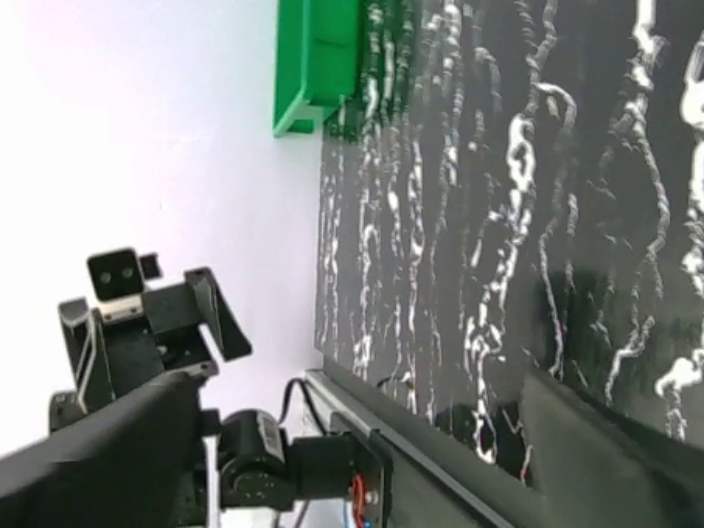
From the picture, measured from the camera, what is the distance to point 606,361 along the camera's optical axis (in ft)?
0.85

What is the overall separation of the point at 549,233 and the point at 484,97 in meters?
0.12

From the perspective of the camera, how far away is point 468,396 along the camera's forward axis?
1.277 ft

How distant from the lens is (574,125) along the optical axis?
294 mm

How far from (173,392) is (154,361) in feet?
1.13

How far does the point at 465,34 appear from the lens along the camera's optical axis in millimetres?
419

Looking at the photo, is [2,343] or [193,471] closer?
[193,471]

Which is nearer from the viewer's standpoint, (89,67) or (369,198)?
(369,198)

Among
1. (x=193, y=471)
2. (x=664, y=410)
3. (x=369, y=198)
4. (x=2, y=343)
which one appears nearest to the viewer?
(x=664, y=410)

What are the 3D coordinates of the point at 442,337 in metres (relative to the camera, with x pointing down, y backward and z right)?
(0.053, -0.433, 0.065)

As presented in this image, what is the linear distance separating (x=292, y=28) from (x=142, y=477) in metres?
0.87

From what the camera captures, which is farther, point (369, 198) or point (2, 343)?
point (2, 343)

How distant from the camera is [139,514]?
0.356ft

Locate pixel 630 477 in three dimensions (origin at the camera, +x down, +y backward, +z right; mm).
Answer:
(32, -87, 41)

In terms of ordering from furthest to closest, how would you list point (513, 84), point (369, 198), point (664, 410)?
point (369, 198), point (513, 84), point (664, 410)

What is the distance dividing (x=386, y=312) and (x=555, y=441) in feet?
1.44

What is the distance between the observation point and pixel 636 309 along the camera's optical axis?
0.805ft

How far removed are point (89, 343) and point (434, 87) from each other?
0.32m

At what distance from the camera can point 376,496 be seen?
0.53 m

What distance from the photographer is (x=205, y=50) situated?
2.868 feet

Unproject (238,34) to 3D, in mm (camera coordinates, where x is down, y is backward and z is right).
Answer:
(-324, -886, -161)

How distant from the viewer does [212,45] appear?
877mm

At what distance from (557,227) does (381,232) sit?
29.2 cm
